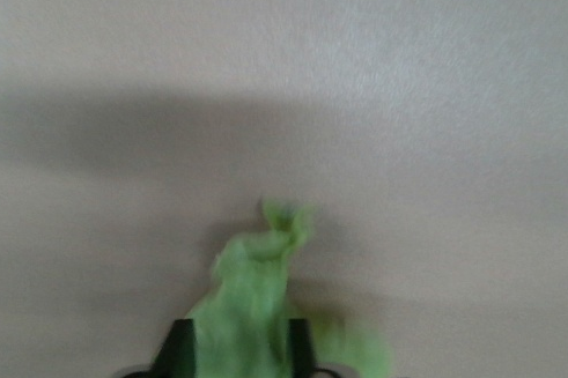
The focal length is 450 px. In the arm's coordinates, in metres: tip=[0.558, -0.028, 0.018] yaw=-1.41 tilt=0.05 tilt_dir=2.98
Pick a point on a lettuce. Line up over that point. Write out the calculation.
Lettuce: pixel (245, 363)
Spot straight below the gripper: (241, 332)
Error right in the picture: about 0.001 m
Error up in the picture: about -0.011 m
Picture right, in the arm's axes = (cos(yaw), sin(yaw)) = (cos(-1.41), sin(-1.41)) = (0.160, -0.987)
Picture up, in the arm's axes = (-sin(yaw), cos(yaw)) = (0.987, 0.160)
Move = error right * picture right + error up * picture up = 0.001 * (0.160, -0.987) + (-0.011) * (0.987, 0.160) = (-0.011, -0.003) m
Target = tip + move = (0.558, -0.028) + (-0.011, -0.003) = (0.547, -0.031) m
Length of the move = sqrt((-0.011)^2 + (-0.003)^2) = 0.011 m
Lined up before moving (within 0.02 m)? 0.011 < 0.02, so yes
